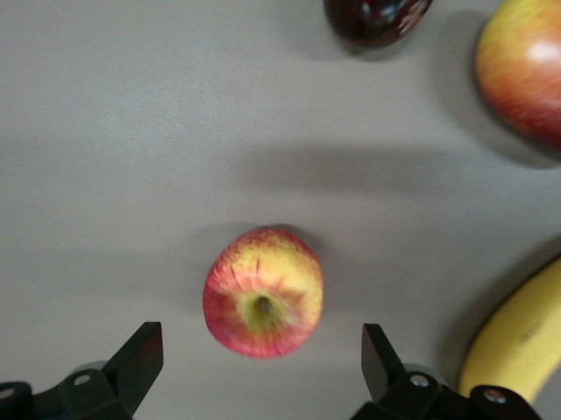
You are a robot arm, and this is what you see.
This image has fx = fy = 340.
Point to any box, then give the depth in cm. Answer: Not found.
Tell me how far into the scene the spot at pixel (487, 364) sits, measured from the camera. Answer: 23 cm.
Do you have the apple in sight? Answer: Yes.
